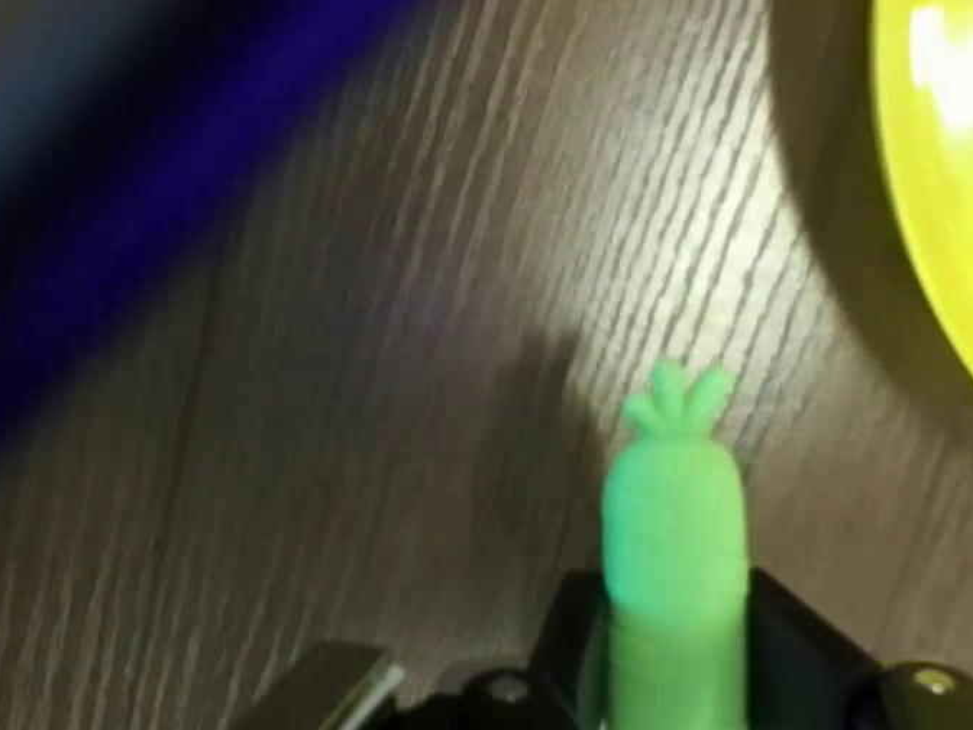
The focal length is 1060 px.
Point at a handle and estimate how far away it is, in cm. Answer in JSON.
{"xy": [675, 510], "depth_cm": 15.1}
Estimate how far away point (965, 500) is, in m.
0.20
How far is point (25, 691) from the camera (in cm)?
18.6
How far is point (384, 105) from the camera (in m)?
0.17
